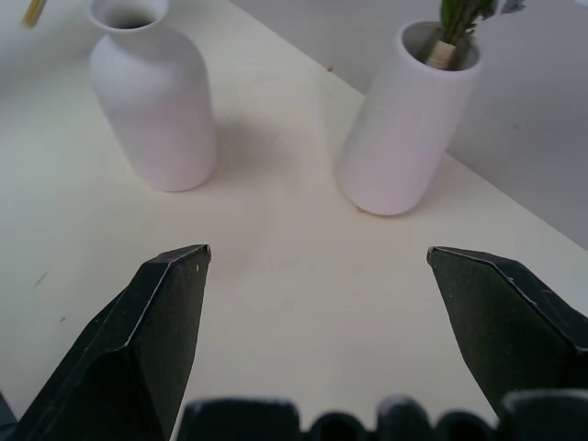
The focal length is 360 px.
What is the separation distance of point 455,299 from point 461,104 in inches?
7.22

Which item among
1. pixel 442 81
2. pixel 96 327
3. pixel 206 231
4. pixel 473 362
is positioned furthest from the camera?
pixel 206 231

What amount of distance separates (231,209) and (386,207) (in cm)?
13.5

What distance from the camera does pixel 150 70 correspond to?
0.221 metres

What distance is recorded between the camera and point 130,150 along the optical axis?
0.280m

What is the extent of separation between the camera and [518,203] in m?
0.357

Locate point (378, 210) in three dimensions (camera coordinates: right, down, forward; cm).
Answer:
(7.8, -0.8, 32.1)

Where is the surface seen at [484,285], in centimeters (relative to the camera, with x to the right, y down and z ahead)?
(4.2, 1.4, 7.8)

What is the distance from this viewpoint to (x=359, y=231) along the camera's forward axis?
0.325 m

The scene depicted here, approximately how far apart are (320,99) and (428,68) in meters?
0.198

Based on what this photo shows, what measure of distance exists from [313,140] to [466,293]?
0.988 ft

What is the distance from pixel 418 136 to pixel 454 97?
3.4cm

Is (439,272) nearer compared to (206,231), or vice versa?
(439,272)

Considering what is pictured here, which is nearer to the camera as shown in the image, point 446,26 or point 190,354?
point 190,354

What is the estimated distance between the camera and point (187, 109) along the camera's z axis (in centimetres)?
24.9

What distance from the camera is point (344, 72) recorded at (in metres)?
0.424

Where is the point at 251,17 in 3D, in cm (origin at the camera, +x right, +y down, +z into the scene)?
(-4.9, -25.6, 45.6)

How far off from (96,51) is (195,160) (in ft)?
0.324

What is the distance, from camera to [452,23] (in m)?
0.217

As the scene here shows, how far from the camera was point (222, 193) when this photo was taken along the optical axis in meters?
0.327

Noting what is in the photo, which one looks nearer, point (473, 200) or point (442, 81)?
point (442, 81)

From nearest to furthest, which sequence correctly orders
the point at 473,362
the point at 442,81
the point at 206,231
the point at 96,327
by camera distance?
the point at 96,327 < the point at 473,362 < the point at 442,81 < the point at 206,231

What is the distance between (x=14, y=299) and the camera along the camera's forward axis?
0.260m
